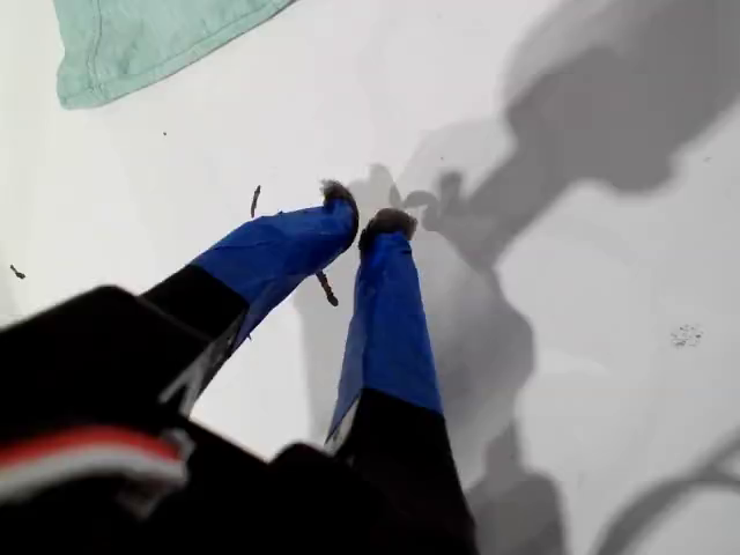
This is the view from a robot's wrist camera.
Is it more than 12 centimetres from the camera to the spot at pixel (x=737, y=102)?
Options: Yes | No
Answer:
Yes
